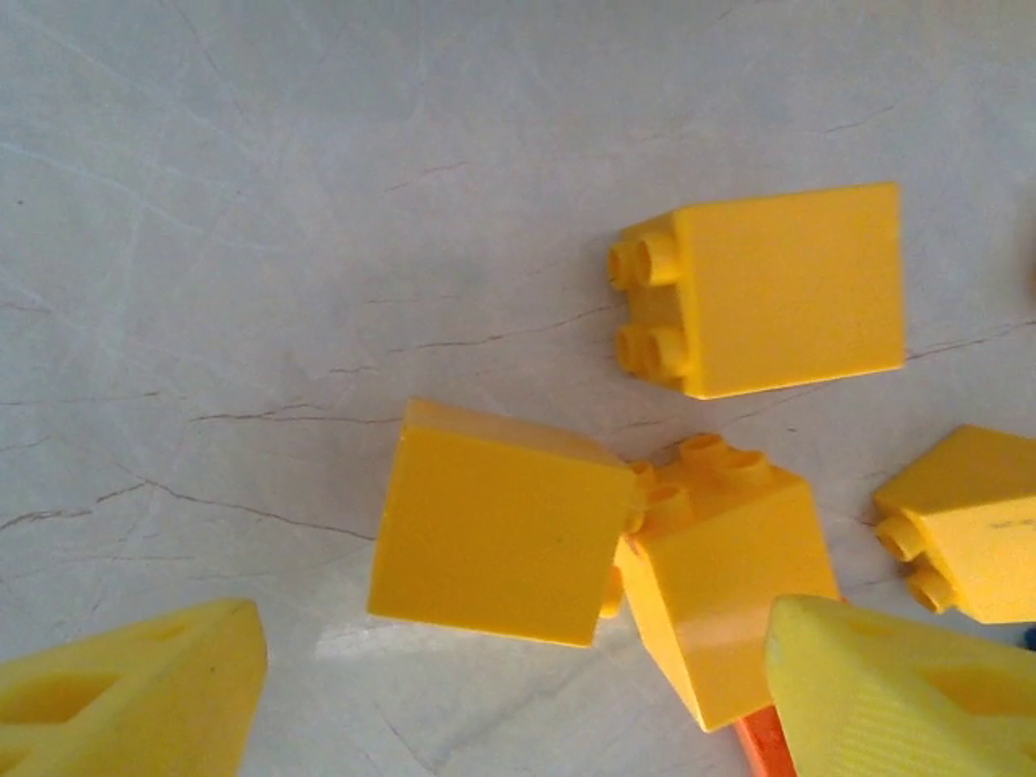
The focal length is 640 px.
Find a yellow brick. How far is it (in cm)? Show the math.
Pixel: (768, 292)
Edges: (749, 200), (771, 387)
Span in the image = sqrt((771 - 749)**2 + (387 - 200)**2) = 188 px
Actual span ~ 3.1 cm
Distance = focal length * actual span / span in the image = 640 * 3.1 / 188 = 10.6 cm
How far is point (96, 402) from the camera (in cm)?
12.0
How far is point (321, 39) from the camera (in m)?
0.117
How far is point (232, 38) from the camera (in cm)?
11.5
